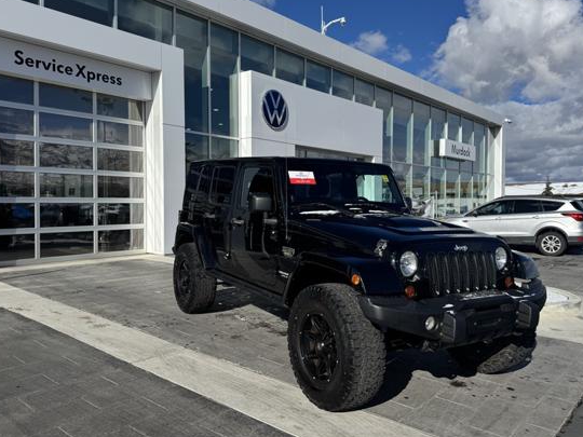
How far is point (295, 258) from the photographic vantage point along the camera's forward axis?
4.32 metres

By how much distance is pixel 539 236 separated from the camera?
542 inches

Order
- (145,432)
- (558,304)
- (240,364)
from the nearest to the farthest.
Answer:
(145,432) < (240,364) < (558,304)

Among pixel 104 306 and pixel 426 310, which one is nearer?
pixel 426 310

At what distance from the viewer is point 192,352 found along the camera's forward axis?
498 centimetres

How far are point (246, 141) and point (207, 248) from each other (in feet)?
28.1

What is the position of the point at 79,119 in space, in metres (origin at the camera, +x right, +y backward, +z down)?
(-4.75, -11.19, -2.22)

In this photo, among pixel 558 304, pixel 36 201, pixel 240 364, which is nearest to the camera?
pixel 240 364

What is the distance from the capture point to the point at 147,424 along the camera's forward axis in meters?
3.44

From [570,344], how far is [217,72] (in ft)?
36.8

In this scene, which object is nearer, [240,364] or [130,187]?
[240,364]

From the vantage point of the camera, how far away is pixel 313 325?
3.83 meters

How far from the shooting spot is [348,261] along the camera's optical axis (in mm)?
3667

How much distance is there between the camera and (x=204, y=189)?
631cm

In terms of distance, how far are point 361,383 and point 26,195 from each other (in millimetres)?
9242

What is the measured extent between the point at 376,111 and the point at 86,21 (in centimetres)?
1200

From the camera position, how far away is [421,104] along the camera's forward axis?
80.0 ft

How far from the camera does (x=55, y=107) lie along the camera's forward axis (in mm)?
10773

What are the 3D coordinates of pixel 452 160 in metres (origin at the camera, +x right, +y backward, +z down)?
(8.68, -27.24, -3.14)

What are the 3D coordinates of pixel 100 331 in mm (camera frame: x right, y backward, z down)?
(-2141, -5664, 1273)

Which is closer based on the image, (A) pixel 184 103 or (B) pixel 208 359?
(B) pixel 208 359

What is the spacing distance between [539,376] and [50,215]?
9.77 m

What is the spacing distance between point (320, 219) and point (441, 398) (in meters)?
1.74
